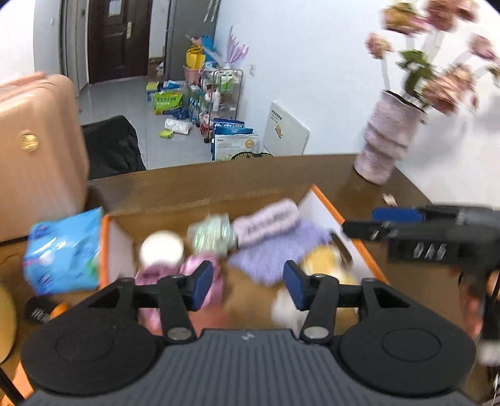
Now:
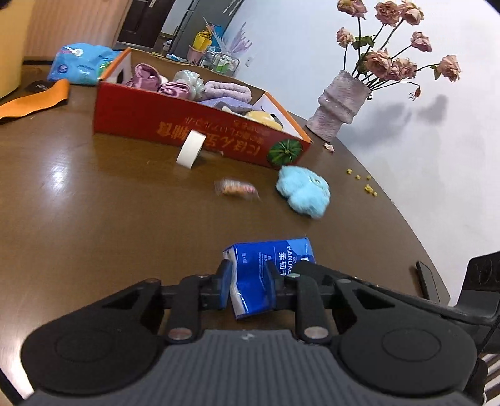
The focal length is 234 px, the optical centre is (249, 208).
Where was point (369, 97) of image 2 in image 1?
[423, 120]
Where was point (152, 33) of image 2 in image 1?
[141, 61]
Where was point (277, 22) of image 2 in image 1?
[267, 18]
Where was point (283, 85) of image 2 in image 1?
[302, 94]
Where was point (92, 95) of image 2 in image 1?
hidden
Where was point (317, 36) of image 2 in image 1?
[321, 26]
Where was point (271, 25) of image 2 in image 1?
[261, 23]
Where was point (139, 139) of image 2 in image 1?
hidden
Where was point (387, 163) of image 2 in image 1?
[448, 187]
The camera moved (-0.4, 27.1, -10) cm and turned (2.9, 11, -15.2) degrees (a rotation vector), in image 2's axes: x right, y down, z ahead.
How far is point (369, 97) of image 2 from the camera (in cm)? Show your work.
In image 1: (423, 120)
Lens distortion: too large to triangulate
Depth by eye ~ 61.7 cm
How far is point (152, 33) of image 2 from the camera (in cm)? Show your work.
In image 1: (141, 61)
Lens distortion: too large to triangulate
Depth by eye ~ 312.1 cm
